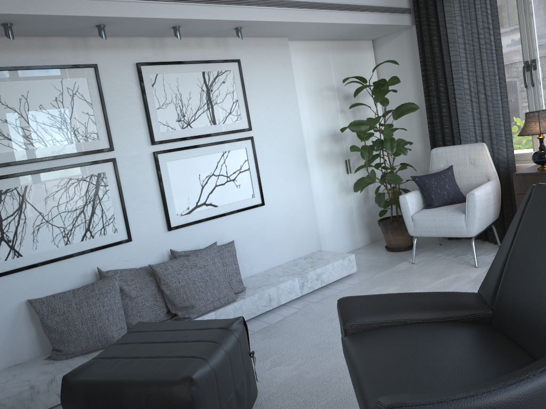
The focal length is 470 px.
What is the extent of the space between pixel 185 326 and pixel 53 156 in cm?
129

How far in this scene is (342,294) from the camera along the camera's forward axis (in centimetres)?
318

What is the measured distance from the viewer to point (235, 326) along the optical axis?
1997 millimetres

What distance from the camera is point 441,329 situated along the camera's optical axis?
1652 mm

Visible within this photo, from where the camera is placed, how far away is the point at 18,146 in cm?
254

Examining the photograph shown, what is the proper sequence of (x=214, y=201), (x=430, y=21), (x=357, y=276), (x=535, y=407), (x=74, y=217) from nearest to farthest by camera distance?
(x=535, y=407) → (x=74, y=217) → (x=214, y=201) → (x=357, y=276) → (x=430, y=21)

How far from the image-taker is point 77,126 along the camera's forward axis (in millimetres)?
2732

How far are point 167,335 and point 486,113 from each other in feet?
9.57

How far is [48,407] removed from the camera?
2.26m

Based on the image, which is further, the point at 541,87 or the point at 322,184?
the point at 322,184

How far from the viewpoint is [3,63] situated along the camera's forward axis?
253 cm

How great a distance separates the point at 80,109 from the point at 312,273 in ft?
6.08

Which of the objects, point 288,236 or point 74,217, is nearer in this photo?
point 74,217

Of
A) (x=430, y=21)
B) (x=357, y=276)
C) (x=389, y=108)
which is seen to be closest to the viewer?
(x=357, y=276)

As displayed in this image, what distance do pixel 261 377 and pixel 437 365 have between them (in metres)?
1.07

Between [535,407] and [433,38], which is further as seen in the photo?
[433,38]

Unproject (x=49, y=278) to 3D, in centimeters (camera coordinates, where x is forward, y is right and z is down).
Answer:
(264, -125, 52)

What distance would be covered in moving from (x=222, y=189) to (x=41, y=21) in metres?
1.50

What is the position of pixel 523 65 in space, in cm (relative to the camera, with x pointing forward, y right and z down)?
(347, 184, -88)

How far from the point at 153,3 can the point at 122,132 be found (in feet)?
2.59

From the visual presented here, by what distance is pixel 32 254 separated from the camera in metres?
2.58

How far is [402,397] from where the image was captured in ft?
3.80

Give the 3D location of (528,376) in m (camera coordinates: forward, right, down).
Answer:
(1.16, 0.63, 0.47)
